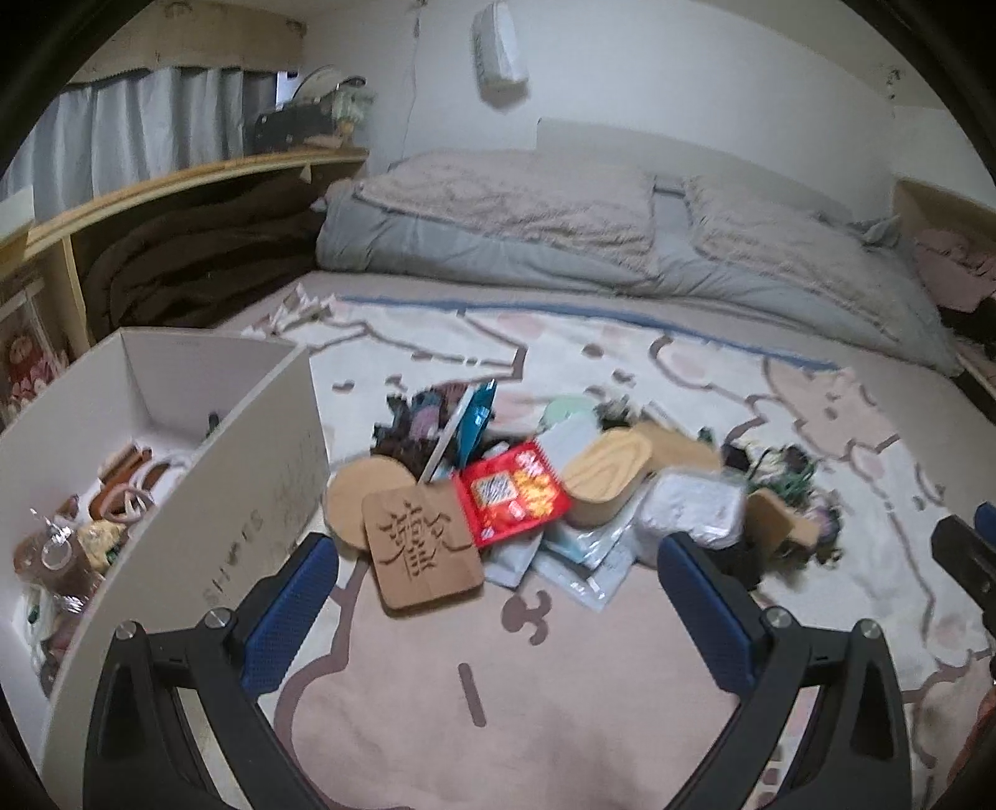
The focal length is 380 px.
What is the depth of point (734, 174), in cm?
82.0
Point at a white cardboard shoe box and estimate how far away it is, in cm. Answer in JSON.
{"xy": [230, 524], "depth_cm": 16.1}
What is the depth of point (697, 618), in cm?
7.9
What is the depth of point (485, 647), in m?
0.19
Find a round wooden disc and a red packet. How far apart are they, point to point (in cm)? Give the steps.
Round wooden disc: pixel (378, 473), depth ≈ 25.7 cm
Red packet: pixel (510, 493), depth ≈ 24.4 cm
Offset in the image plane ≈ 9.1 cm
Depth offset = 25.7 - 24.4 = 1.3 cm
Distance = √(offset in the image plane² + depth offset²) = √(9.1² + 1.3²) = 9.2 cm
